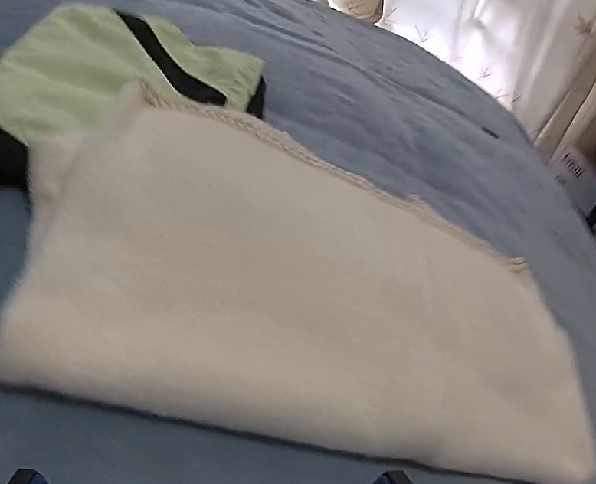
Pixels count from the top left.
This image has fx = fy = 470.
Q: How far back from the lens is the point at x=226, y=44? Give it in m.
A: 0.680 metres.
Q: Depth to the green garment located at x=92, y=70, please. Give it in m.
A: 0.429 metres.
Q: Guess how far the point at x=352, y=259 is from the lens. Give it in m.
A: 0.397 metres.
Q: What distance separates the green garment located at x=92, y=70 from the point at x=352, y=259? Give it in m.
A: 0.315 metres.
Q: Guess how far the point at x=450, y=312 is from the lens. Give it in m.
A: 0.412 metres.
Q: Kindly provide the distance between the point at x=483, y=64 and the point at x=274, y=163. Give it in m.
A: 1.247 metres.
Q: Of the point at x=355, y=102 and the point at x=274, y=163, is the latter farther from the camera? Answer yes or no.
A: No.
Q: Depth estimate for the point at x=483, y=64, please. Give it in m.
A: 1.378 metres.
